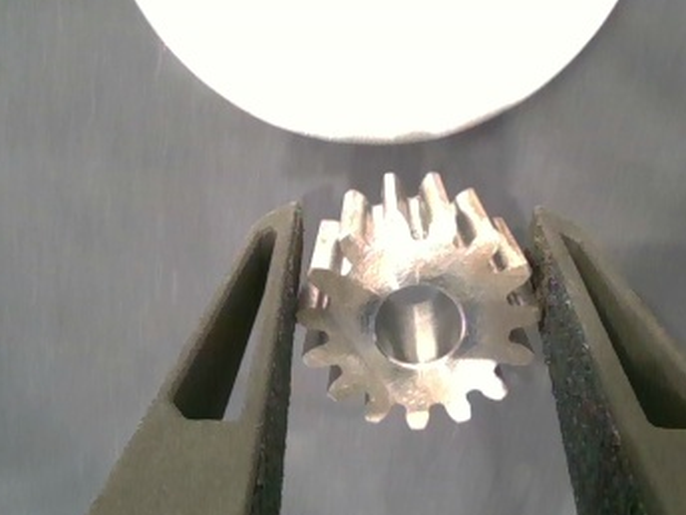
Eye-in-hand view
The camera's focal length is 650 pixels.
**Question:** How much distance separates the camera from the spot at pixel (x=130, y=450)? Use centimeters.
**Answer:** 7.2cm from the camera.

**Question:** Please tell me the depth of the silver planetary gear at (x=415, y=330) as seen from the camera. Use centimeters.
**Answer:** Close to 11.6cm.

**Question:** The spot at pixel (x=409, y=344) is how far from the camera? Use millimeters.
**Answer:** I'd estimate 116mm.

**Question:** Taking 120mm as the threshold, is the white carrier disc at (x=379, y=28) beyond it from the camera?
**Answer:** Yes

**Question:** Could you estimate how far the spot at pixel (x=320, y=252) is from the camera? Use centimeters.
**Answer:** It's about 11.0cm away.

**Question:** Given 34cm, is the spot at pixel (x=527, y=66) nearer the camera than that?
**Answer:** Yes

